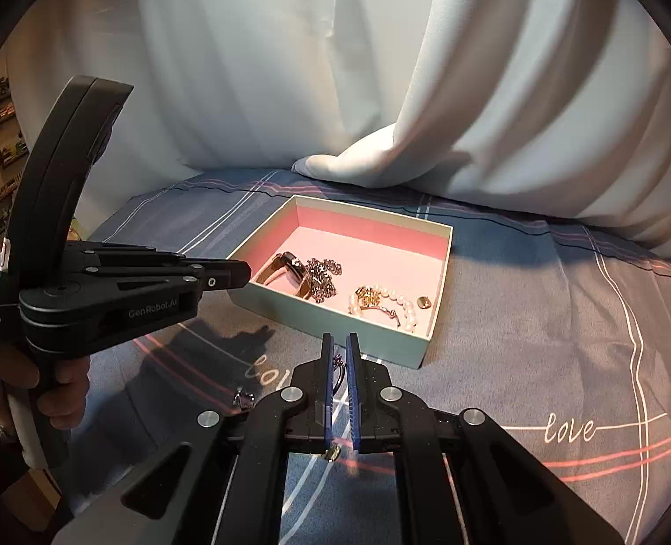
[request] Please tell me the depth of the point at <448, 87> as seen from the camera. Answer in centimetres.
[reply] 19.2 cm
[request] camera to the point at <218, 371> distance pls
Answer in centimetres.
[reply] 21.0 cm
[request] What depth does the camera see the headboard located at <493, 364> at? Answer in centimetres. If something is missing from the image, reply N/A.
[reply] N/A
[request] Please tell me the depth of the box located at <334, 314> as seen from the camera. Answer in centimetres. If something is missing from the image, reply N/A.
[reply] 20.3 cm
